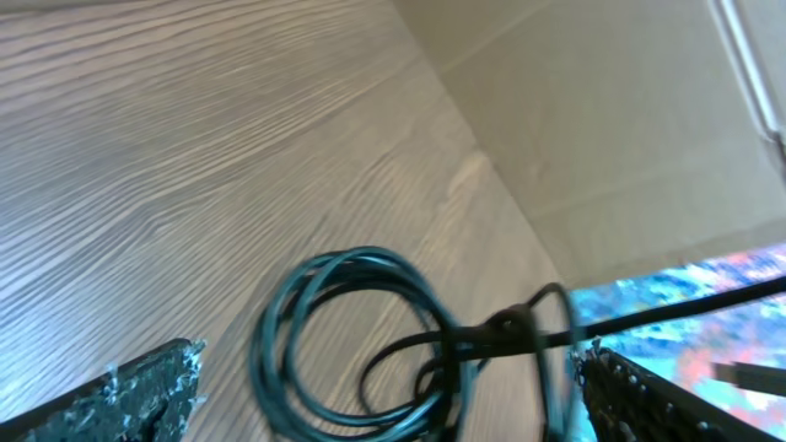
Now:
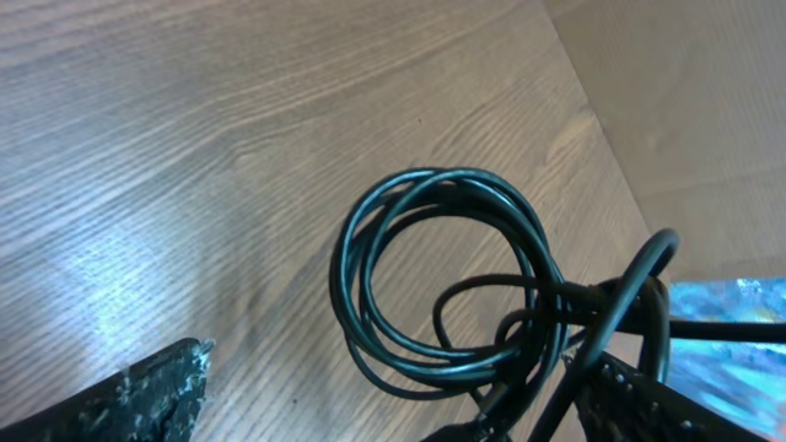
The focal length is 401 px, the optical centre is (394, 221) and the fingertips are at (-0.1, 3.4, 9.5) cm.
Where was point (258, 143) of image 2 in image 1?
[175, 212]
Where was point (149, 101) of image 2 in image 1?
[60, 184]
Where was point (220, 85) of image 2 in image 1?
[133, 162]
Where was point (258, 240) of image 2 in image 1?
[183, 305]
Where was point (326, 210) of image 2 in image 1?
[247, 268]
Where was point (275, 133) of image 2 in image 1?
[191, 201]
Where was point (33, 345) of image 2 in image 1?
out of view
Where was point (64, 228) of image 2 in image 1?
out of view
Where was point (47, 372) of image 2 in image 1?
out of view
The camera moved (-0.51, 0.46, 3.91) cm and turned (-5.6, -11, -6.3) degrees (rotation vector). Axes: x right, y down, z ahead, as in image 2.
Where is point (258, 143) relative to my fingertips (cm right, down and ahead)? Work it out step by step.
In image 1: (175, 212)
Lens distortion: small, but there's too little parallax to triangulate reliably
Depth ≈ 29.6 cm
Right of the camera = (x - centre x) × depth / focal length = (258 - 394) × 29.6 / 401 = -10.0 cm
Down from the camera = (y - centre y) × depth / focal length = (143 - 221) × 29.6 / 401 = -5.8 cm
Offset = (right, down, depth) - fingertips = (-10.0, -5.8, 29.6) - (-0.1, 3.4, 9.5) = (-9.9, -9.2, 20.1) cm
Between the fingers? no
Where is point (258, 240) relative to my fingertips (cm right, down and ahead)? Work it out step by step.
In image 1: (183, 305)
Lens distortion: small, but there's too little parallax to triangulate reliably
Depth ≈ 28.1 cm
Right of the camera = (x - centre x) × depth / focal length = (258 - 394) × 28.1 / 401 = -9.5 cm
Down from the camera = (y - centre y) × depth / focal length = (240 - 221) × 28.1 / 401 = 1.3 cm
Offset = (right, down, depth) - fingertips = (-9.5, 1.3, 28.1) - (-0.1, 3.4, 9.5) = (-9.4, -2.1, 18.6) cm
Between the fingers? no
